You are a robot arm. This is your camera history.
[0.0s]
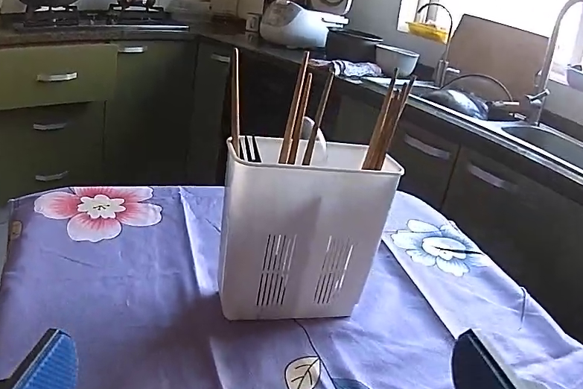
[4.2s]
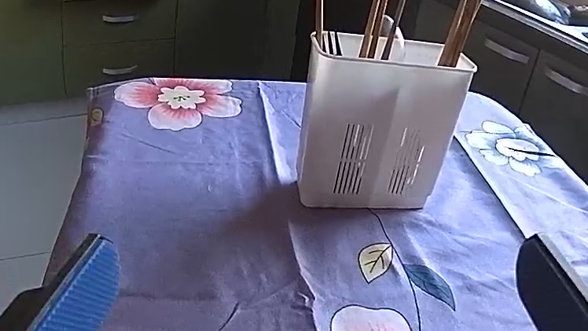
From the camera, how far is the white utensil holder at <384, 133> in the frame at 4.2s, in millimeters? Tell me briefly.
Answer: Somewhere near 429 millimeters.
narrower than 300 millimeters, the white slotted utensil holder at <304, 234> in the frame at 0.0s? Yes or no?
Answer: Yes
